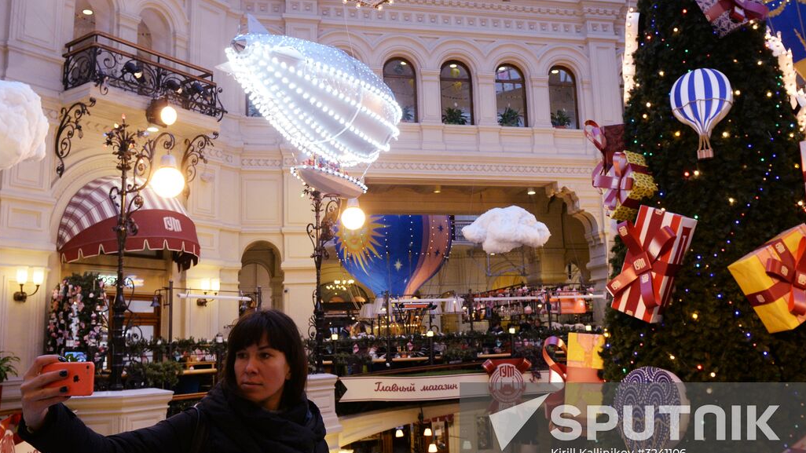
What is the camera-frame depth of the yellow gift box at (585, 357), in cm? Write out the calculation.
Edges: (585, 332), (585, 383)
Actual size across the view ≈ 35.9 cm
Size in the image = 383 - 332 = 51 px
Focal length ≈ 710 px
Depth = focal length · actual size / size in the image = 710 · 35.9 / 51 = 499.8 cm
